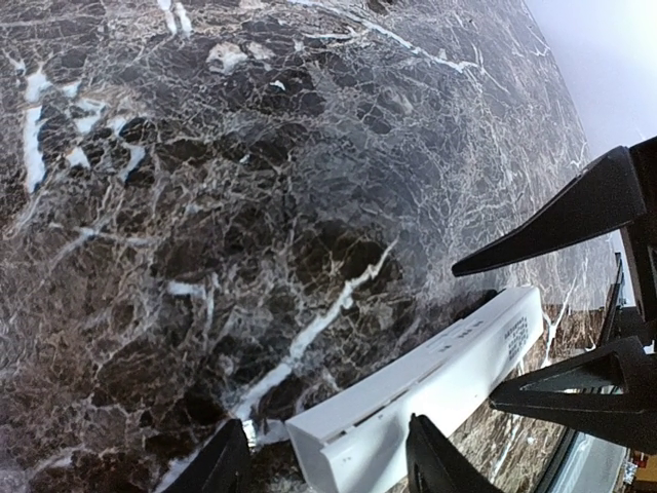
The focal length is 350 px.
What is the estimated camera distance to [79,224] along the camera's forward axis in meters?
0.080

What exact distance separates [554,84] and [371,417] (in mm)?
523

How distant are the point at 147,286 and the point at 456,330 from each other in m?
0.125

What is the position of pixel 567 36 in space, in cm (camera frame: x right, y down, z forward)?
(43.4, -37.0, 43.3)

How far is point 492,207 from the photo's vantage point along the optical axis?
0.199 metres

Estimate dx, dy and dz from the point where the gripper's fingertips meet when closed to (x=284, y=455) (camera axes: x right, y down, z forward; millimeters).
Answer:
(-14, 15, 11)

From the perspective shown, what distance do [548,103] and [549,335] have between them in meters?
0.283

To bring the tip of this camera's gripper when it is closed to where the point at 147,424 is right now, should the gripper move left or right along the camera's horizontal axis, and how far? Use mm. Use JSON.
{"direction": "left", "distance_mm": 50}

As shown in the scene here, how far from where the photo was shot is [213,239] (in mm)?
101

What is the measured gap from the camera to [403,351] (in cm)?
13.9

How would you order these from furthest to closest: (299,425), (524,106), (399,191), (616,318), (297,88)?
1. (616,318)
2. (524,106)
3. (399,191)
4. (297,88)
5. (299,425)

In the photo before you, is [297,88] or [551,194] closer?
[297,88]

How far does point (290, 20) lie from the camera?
13.1 cm

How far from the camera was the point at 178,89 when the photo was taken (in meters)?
0.100

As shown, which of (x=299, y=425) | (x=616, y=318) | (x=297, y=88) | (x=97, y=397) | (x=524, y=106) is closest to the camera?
(x=97, y=397)

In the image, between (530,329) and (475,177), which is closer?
(530,329)

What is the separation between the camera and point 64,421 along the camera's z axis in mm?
69

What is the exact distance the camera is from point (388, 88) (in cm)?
15.8

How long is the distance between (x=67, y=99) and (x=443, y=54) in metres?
0.215

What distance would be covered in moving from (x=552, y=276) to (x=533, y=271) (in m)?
0.048

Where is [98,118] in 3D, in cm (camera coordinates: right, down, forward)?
(-6.5, -3.8, 8.5)

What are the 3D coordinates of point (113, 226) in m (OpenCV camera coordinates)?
(-0.057, -0.006, 0.085)

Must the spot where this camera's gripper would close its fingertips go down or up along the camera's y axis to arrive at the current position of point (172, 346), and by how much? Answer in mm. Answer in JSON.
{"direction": "up", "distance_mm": 26}

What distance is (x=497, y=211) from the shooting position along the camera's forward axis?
202 mm

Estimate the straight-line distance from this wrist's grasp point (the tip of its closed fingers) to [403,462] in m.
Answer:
0.028

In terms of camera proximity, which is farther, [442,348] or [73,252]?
[442,348]
